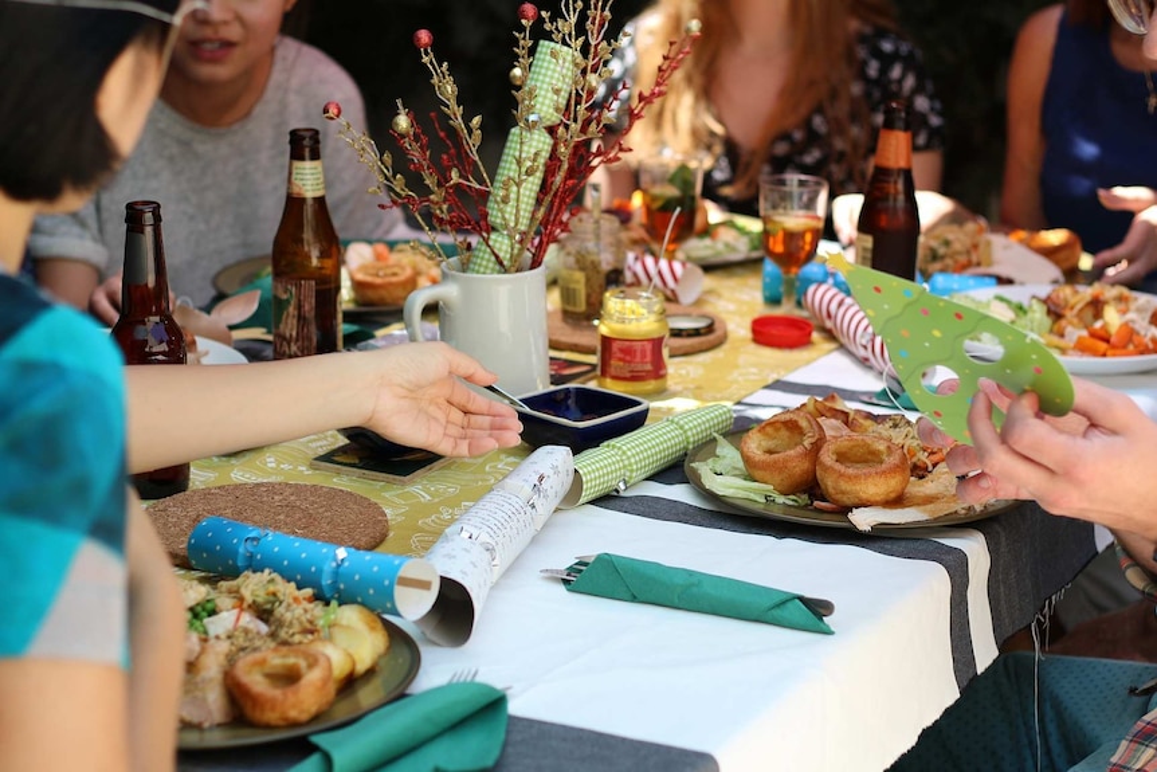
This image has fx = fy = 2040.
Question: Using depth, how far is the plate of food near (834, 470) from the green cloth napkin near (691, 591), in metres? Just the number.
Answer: 0.21

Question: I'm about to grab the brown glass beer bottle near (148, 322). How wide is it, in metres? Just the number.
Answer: 0.05

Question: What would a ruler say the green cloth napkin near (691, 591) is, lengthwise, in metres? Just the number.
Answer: 0.19

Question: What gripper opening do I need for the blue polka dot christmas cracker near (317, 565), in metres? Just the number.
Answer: 0.04

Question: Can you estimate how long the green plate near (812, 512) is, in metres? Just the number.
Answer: 0.25

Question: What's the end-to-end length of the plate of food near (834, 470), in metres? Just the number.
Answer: 0.26

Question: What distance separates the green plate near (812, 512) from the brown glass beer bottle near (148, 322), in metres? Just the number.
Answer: 0.56

